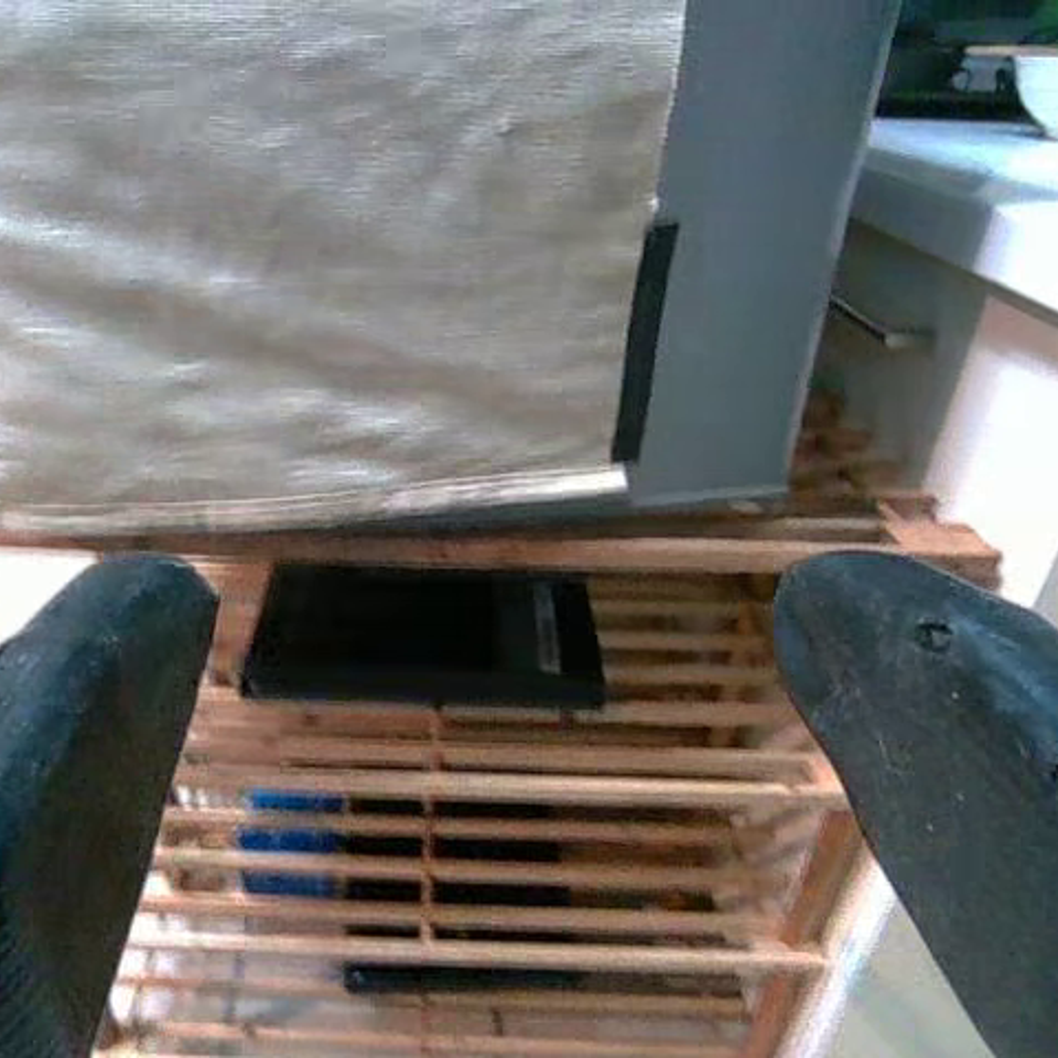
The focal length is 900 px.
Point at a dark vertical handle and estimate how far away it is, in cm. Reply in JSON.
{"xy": [649, 338], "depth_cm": 40.9}
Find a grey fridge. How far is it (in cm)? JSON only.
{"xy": [765, 245], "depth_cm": 39.8}
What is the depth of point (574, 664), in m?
0.626
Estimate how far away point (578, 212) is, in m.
0.375
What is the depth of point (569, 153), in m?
0.362
